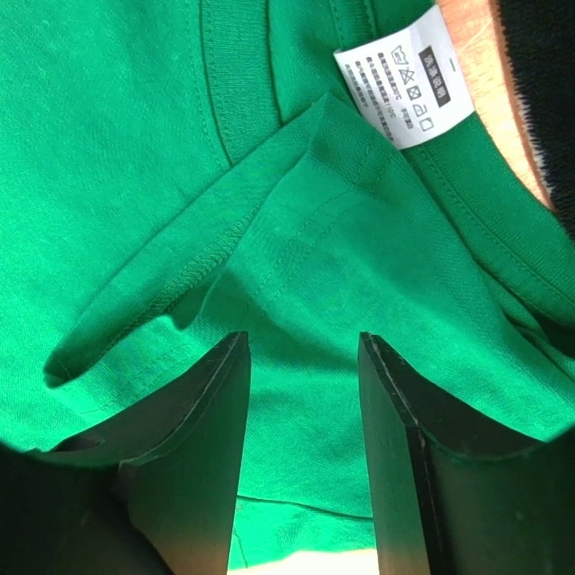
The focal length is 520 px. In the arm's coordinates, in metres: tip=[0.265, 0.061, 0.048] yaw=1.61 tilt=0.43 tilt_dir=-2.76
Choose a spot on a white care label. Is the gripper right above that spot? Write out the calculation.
White care label: at (402, 74)
Spot straight below the gripper: (315, 298)
Gap right in the image ≈ 0.024 m
Gap up in the image ≈ 0.071 m
Image right, in the arm's axes = (cos(yaw), sin(yaw)) = (cos(1.61), sin(1.61)) = (-0.039, 0.999)
Image up, in the arm's axes = (-sin(yaw), cos(yaw)) = (-0.999, -0.039)
Move = gap right × image right + gap up × image up = 0.024 × (-0.039, 0.999) + 0.071 × (-0.999, -0.039) = (-0.072, 0.021) m
Goal = tip + move = (0.265, 0.061) + (-0.072, 0.021) = (0.193, 0.082) m
Distance to move = √((-0.072)² + 0.021²) = 0.075 m
Lined up (within 0.02 m)? 0.075 ≥ 0.02, so no
